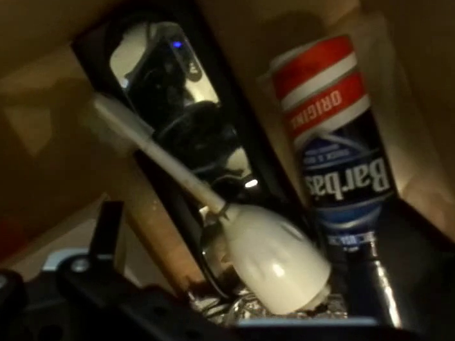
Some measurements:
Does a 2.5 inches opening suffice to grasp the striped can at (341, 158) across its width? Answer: yep
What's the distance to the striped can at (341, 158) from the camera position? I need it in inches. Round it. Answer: 7 inches
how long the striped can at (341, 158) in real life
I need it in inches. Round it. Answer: 3 inches
